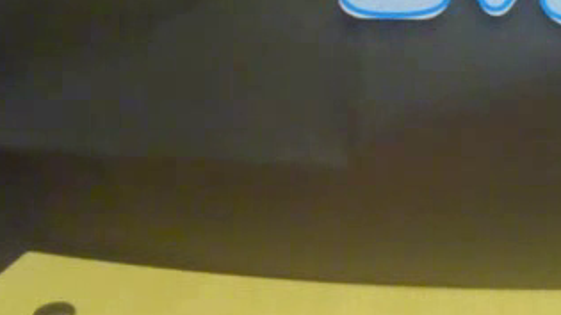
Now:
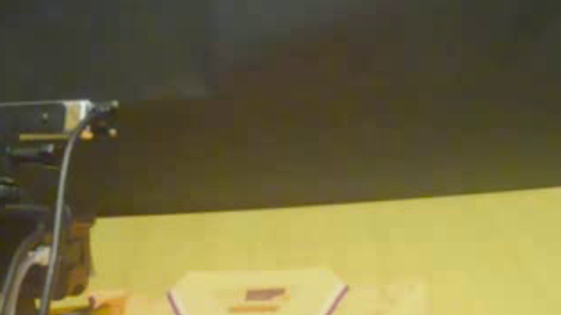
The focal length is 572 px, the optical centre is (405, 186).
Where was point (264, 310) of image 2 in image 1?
out of view
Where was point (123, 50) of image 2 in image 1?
[258, 103]
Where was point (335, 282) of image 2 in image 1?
out of view
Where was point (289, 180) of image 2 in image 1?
[423, 258]
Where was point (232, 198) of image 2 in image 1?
[359, 270]
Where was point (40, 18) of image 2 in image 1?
[171, 58]
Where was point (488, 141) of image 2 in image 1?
out of view
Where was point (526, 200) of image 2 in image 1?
out of view
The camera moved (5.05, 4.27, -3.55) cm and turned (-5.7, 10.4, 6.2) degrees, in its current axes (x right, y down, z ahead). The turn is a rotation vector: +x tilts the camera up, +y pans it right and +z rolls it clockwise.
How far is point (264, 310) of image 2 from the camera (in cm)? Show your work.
In image 1: out of view, so can't triangulate
Depth ≈ 52.7 cm
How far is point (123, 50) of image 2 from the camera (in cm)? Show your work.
In image 1: (258, 103)
Lens distortion: too large to triangulate
Depth ≈ 58.0 cm
